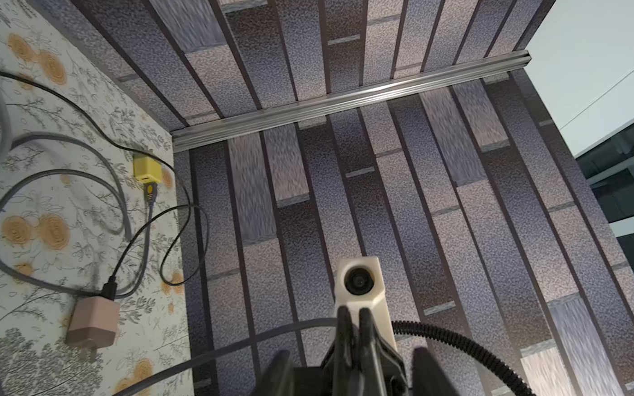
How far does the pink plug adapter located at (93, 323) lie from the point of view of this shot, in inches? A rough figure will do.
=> 14 in
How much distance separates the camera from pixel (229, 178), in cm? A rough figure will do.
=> 76 cm
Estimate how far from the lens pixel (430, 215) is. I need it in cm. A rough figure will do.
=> 69 cm
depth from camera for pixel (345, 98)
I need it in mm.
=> 774 mm
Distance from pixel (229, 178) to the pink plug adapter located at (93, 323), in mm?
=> 439 mm
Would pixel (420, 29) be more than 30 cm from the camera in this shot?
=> Yes
